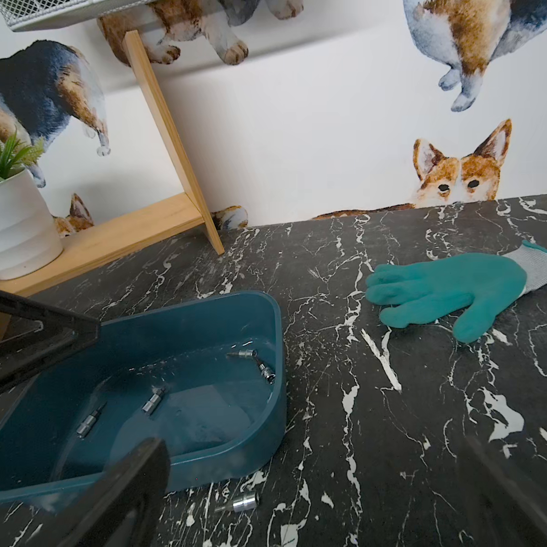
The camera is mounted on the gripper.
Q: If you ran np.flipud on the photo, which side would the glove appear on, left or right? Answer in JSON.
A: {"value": "right"}
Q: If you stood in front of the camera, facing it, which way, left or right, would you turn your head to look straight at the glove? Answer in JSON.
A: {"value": "left"}
